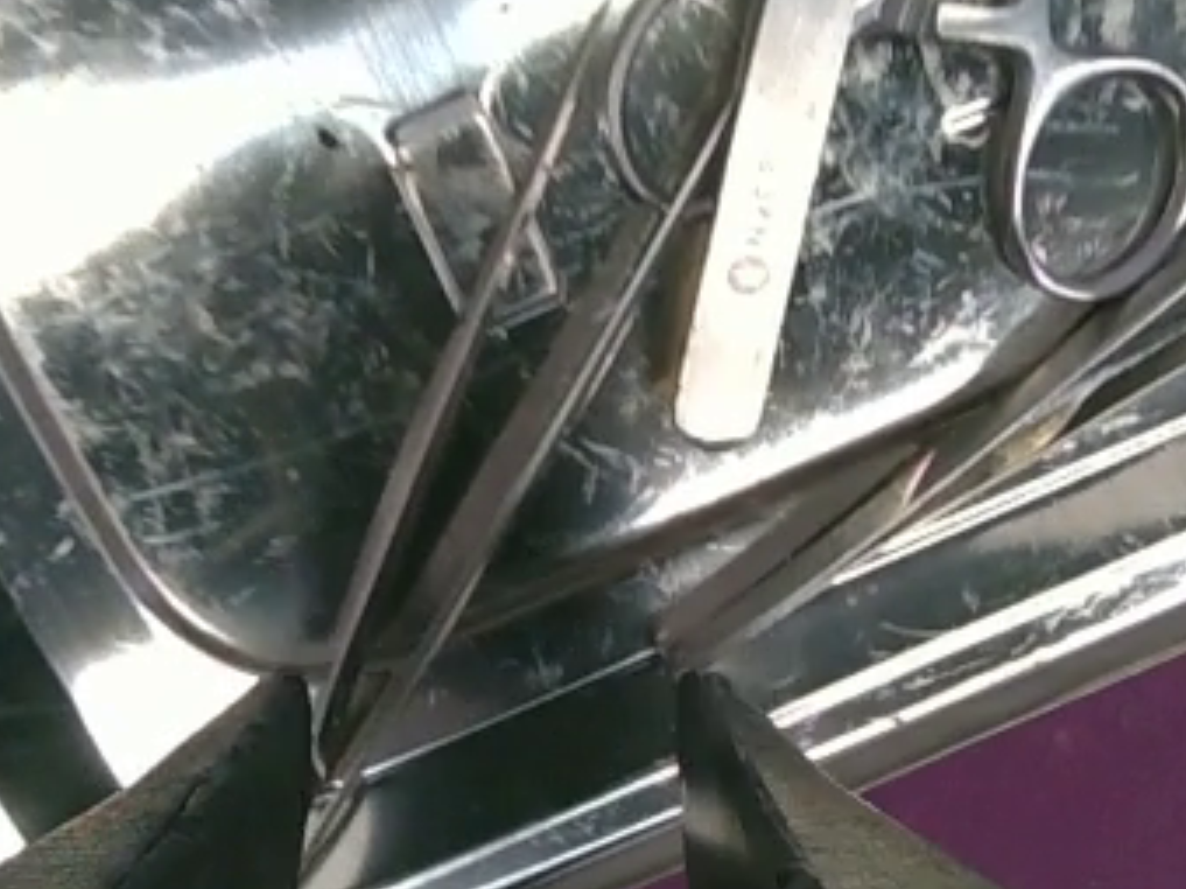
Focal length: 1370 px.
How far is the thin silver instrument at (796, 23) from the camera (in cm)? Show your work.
Real size ~ 1.1 cm
Edges: (756, 16), (849, 34)
Apparent size = sqrt((849 - 756)**2 + (34 - 16)**2) = 95 px
Depth = focal length * real size / apparent size = 1370 * 1.1 / 95 = 15.9 cm
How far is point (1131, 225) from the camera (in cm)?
16.3
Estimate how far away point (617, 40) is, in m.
0.152
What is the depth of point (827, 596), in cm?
17.3
